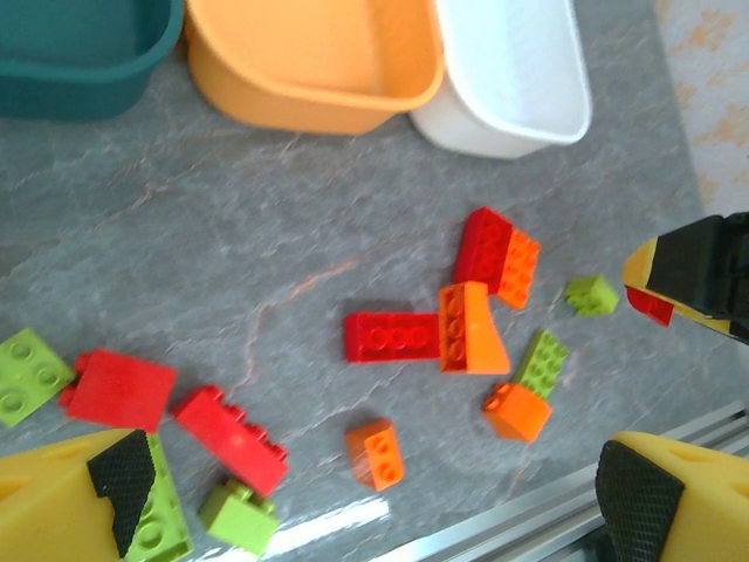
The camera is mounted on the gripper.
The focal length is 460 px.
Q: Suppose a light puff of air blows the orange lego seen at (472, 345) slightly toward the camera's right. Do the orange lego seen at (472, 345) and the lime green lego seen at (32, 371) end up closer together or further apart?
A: further apart
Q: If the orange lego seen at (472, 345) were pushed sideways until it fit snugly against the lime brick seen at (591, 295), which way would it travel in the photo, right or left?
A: right
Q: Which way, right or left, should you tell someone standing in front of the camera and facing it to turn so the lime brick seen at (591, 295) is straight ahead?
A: left
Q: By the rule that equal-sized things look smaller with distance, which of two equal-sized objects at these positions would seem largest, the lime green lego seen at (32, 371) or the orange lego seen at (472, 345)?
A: the lime green lego
